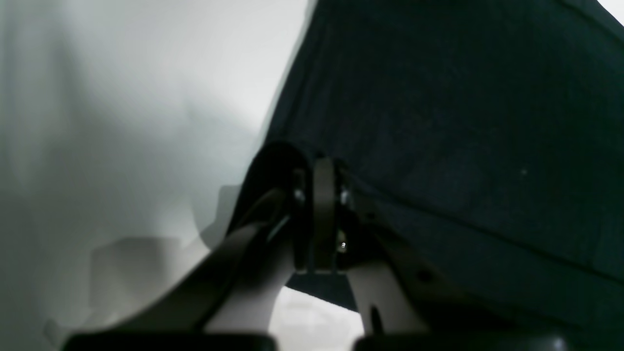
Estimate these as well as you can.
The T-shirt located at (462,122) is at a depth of 22 cm.
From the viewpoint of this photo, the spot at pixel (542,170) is 22 cm away.
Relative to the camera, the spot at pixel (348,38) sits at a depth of 21 cm.
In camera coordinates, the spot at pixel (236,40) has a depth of 19 cm.
